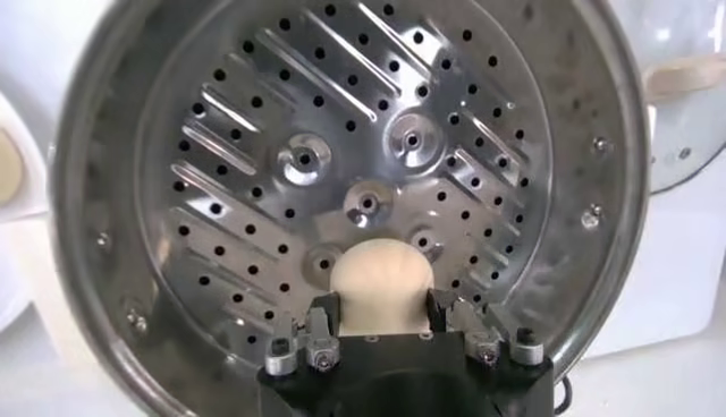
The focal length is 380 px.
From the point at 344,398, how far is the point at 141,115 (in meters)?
0.18

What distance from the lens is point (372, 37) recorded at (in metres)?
0.23

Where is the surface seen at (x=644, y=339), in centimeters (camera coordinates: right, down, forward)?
(41.9, 18.6, 55.5)

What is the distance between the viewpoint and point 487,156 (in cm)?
26.4

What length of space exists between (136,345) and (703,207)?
2.181 ft

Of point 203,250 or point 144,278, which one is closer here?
point 144,278

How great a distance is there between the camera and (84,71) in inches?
5.68

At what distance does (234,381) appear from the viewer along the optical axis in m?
0.23

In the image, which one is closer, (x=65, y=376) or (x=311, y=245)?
(x=311, y=245)

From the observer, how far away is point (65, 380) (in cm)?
39.6

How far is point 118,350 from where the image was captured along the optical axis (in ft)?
0.57

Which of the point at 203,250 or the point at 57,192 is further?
the point at 203,250

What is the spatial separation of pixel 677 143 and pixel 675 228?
0.13m

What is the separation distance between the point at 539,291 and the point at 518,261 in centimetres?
2.9

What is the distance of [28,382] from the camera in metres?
0.39

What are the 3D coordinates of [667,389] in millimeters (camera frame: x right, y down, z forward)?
(385, 222, 472)

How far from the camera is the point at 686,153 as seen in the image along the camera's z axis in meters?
0.46

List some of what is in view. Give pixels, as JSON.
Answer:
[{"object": "baozi", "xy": [382, 283]}]
